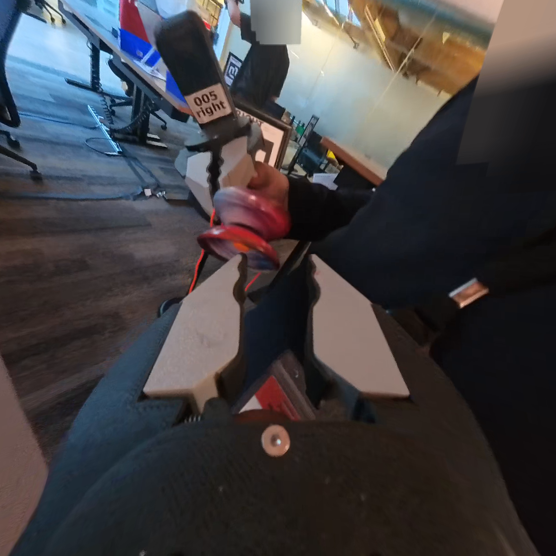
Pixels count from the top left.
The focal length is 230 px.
Quick sanity check: the spot at (407, 508) more than 20mm out from the camera? -> Yes
What is the depth value of the spot at (293, 288)? -> 264mm
Between the spot at (24, 34) and the spot at (455, 218), which is further from where the shot was taken? -> The spot at (24, 34)
So how far away from us is the spot at (9, 277) in this picture? -> 1085mm
Please estimate how far the spot at (24, 34) lies from the spot at (261, 332). -> 5431mm
What is the distance between the camera and the spot at (446, 65)? -> 3597mm
